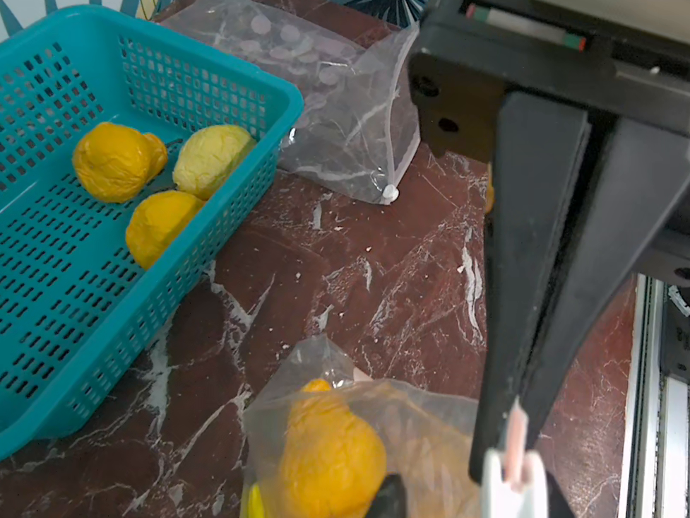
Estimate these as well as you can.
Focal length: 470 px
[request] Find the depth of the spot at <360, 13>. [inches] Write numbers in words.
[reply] Twenty-nine inches.
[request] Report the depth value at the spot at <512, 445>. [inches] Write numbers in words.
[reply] Four inches.
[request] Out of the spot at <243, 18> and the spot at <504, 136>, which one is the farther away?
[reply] The spot at <243, 18>.
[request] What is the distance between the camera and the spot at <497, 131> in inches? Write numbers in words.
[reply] Four inches.
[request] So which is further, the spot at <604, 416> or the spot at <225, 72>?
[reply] The spot at <225, 72>.
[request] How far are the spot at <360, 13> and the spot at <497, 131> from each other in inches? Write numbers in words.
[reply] Twenty-eight inches.
